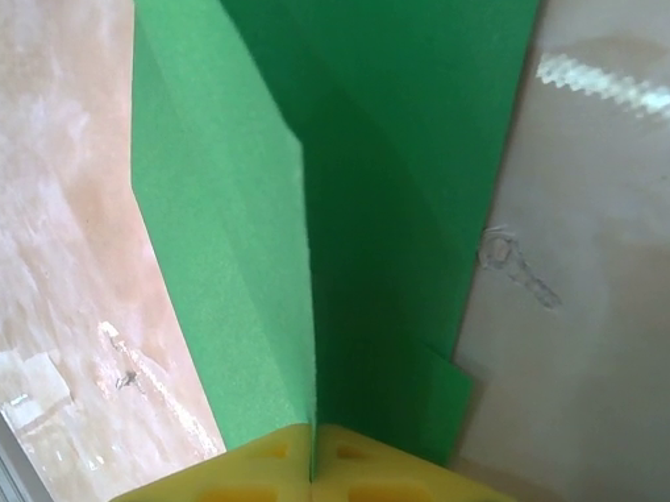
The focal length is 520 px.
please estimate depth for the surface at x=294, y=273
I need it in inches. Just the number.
4.1
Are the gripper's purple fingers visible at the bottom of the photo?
The fingers are yellow, not purple.
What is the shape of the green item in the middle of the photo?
It is a folded, angular shape with flat panels, straight edges and an upright crease.
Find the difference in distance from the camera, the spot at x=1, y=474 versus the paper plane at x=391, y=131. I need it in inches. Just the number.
8.4
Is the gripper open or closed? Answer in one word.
Closed
